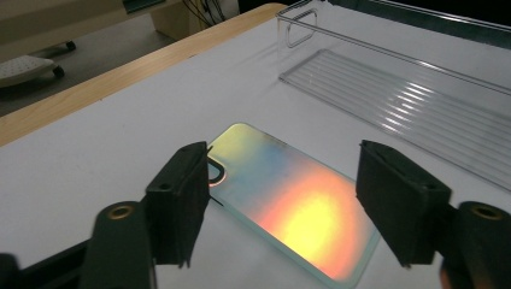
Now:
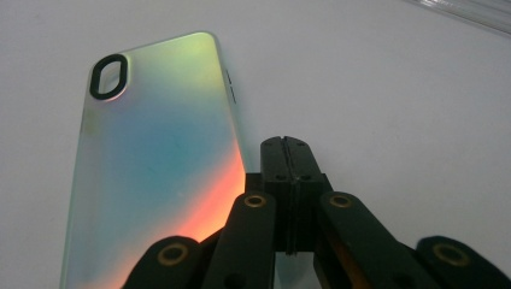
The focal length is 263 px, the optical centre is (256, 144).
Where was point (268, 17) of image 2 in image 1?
[294, 138]
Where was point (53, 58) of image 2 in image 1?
[137, 157]
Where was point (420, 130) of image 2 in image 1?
hidden
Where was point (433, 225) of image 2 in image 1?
out of view
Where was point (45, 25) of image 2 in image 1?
[129, 130]
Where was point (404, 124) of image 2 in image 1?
hidden
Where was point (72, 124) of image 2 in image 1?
hidden
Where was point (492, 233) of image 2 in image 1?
out of view
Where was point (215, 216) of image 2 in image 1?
out of view
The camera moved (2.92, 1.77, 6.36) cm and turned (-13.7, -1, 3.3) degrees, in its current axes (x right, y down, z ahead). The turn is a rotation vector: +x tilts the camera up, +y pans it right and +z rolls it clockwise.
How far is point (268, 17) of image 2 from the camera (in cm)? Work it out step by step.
Match in image 1: (294, 138)
Lens distortion: small
Corrected for the turn = (294, 138) rotated by (13.7, 1, -3.3) degrees = (298, 71)
Shift in y = 71 - 17 = 54 px
Pixels from centre = 71 - 144 = -73 px
Depth = (focal length * move down - pixels from centre * move ahead) / shift = (263 * 1.77 - (-73) * 6.36) / 54 = (465.51 - (-464.28)) / 54 = 929.79 / 54 = 17.2 cm
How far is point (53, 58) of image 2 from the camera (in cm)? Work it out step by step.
Match in image 1: (137, 157)
Lens distortion: small
Corrected for the turn = (137, 157) rotated by (13.7, 1, -3.3) degrees = (140, 101)
Shift in x = 140 - 53 = 87 px
Pixels from centre = 140 - 256 = -116 px
Depth = (focal length * move right - pixels from centre * move ahead) / shift = (263 * 2.92 - (-116) * 6.36) / 87 = (767.96 - (-737.76)) / 87 = 1505.72 / 87 = 17.3 cm
